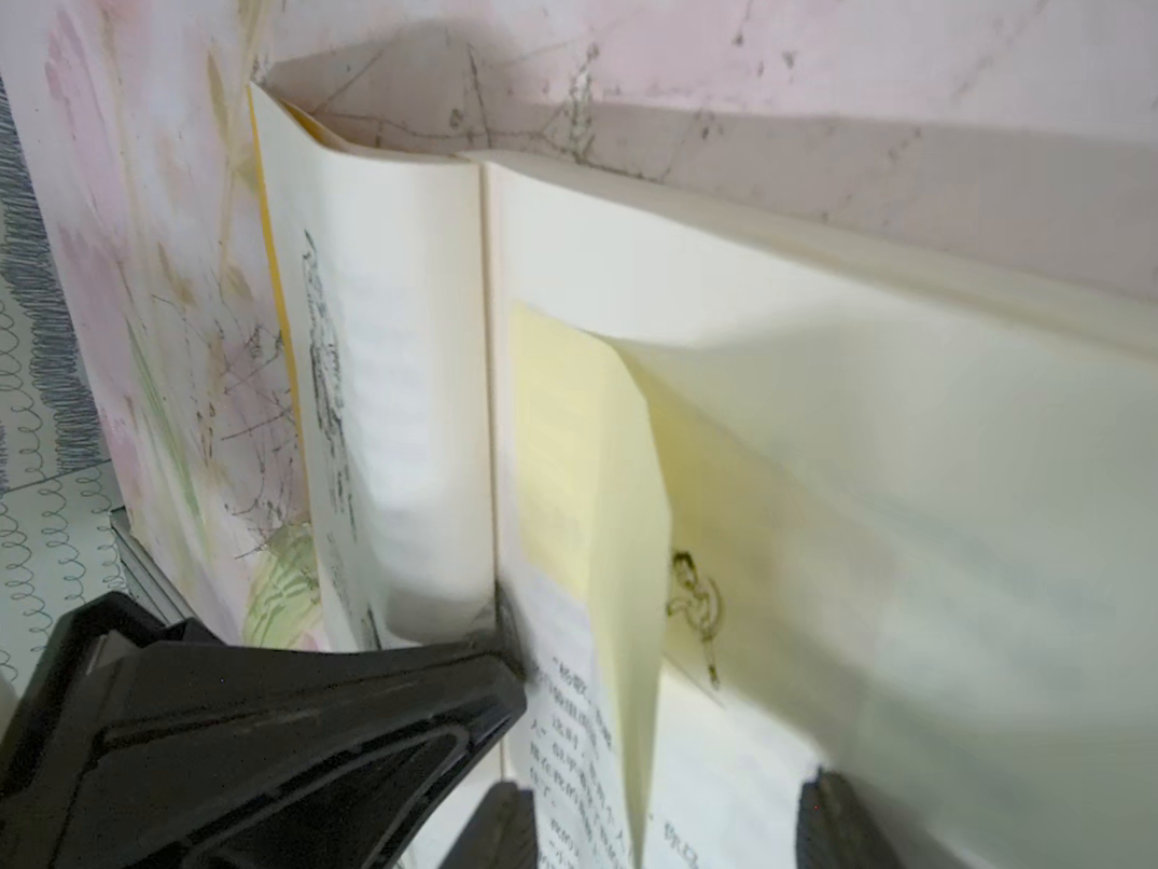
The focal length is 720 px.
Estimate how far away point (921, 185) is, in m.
0.093
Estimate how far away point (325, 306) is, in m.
0.153
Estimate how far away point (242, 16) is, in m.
0.206
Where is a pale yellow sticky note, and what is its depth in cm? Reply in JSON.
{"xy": [593, 494], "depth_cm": 12.9}
